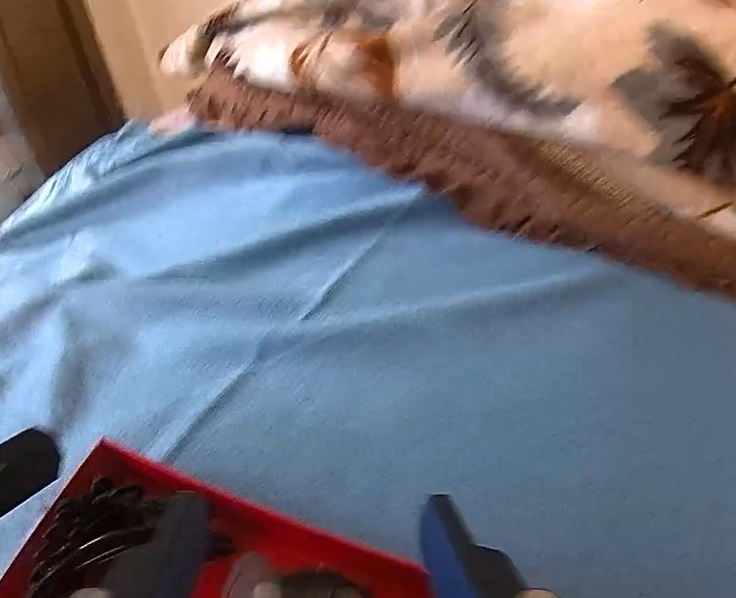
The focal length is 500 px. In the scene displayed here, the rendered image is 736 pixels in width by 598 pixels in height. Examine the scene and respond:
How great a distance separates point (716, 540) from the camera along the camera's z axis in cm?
18.8

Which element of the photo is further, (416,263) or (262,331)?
(416,263)

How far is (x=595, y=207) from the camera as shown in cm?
35.3

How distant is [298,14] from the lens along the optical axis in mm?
463

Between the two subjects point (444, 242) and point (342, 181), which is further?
point (342, 181)

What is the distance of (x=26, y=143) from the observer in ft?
2.605

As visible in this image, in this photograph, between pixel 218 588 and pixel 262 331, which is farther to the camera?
pixel 262 331

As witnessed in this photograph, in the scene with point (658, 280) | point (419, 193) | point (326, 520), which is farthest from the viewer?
point (419, 193)

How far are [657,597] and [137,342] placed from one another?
355 mm

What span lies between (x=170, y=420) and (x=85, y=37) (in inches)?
37.77

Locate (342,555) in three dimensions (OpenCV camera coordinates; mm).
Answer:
(-9, 104, 183)

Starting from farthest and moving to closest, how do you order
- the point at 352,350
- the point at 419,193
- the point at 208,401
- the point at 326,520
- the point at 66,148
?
the point at 66,148 → the point at 419,193 → the point at 352,350 → the point at 208,401 → the point at 326,520

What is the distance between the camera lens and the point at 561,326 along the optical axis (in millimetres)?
308

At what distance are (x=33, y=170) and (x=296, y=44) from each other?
727mm

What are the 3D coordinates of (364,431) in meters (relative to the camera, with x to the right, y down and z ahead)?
(-0.001, 0.071, 0.259)

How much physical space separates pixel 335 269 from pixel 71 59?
88.1cm

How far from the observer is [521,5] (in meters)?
0.329

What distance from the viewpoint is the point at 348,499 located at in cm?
23.1

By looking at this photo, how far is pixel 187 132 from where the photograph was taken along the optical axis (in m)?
0.523

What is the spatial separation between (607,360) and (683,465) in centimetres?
8.3

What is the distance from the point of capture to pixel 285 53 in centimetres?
42.7

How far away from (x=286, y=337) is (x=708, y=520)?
0.274 metres

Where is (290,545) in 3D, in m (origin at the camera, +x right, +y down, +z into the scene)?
(-0.033, 0.107, 0.196)
